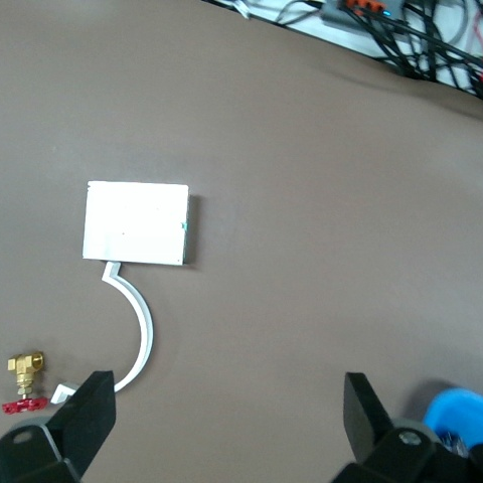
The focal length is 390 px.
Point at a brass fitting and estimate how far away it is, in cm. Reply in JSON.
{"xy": [23, 366], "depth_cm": 50.6}
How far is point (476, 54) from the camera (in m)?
0.484
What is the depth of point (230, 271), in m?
0.510
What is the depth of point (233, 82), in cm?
52.0
